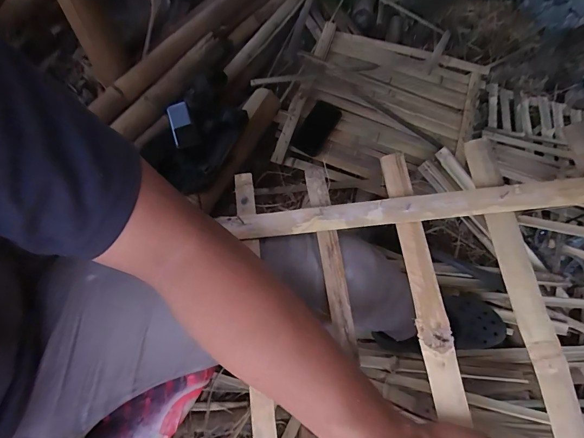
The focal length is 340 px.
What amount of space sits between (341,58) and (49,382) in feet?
3.213

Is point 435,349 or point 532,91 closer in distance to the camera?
point 435,349

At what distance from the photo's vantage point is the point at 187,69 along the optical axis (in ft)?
2.816

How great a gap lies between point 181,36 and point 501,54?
45.65 inches

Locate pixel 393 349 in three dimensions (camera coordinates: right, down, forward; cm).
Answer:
(21.6, 27.6, 71.5)

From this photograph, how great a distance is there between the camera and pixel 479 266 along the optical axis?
79.9 centimetres

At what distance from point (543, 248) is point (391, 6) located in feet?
2.993

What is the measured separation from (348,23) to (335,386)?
1.132 metres

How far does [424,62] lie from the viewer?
958 mm

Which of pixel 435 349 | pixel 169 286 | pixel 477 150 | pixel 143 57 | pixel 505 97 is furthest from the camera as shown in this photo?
pixel 505 97

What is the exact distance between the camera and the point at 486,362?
72.5 centimetres

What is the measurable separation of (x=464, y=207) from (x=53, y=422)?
45.6cm

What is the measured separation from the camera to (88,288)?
354 millimetres

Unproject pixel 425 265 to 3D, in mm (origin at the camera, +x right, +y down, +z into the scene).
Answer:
(123, 43, 312)

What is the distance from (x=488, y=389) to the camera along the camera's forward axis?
2.224 feet

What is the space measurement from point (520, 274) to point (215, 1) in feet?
3.283

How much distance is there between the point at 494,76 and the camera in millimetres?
1221

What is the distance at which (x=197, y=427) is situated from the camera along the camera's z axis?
63.4 cm

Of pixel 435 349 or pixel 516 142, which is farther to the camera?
pixel 516 142

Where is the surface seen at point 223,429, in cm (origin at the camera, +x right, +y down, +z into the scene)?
(-13.0, 39.8, 63.8)

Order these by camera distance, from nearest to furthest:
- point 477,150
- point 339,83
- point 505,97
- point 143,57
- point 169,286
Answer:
point 169,286 → point 477,150 → point 143,57 → point 339,83 → point 505,97

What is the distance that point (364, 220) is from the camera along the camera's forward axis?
0.325 m

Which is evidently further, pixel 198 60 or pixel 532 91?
pixel 532 91
